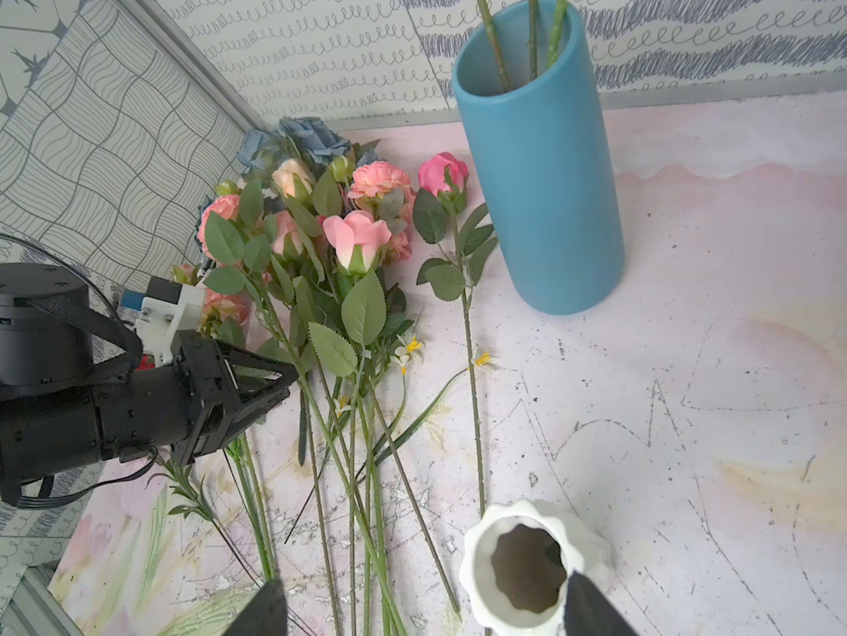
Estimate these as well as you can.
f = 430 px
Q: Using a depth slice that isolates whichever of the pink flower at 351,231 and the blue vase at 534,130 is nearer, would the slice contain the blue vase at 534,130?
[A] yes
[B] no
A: A
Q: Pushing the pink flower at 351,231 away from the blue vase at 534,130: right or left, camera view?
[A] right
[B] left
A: B
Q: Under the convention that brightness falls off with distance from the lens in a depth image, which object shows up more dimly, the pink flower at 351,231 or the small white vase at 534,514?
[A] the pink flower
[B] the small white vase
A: A
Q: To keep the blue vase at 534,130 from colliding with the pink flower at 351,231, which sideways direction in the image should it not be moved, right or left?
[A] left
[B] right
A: A
